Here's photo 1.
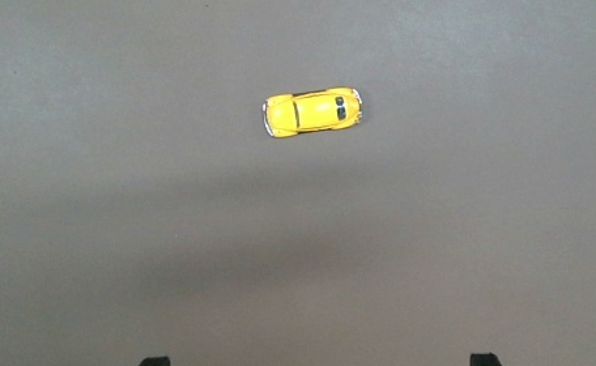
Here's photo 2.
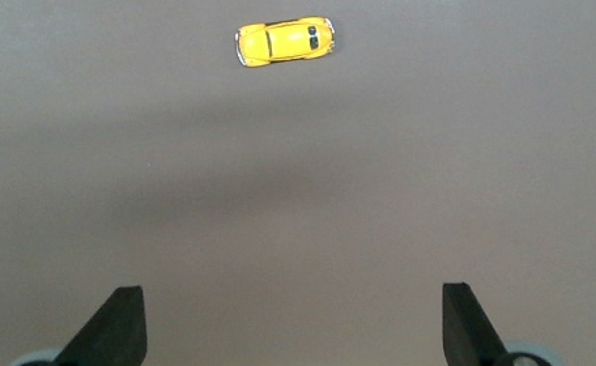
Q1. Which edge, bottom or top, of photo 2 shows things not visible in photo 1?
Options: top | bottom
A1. bottom

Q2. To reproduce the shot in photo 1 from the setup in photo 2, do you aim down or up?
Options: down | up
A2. up

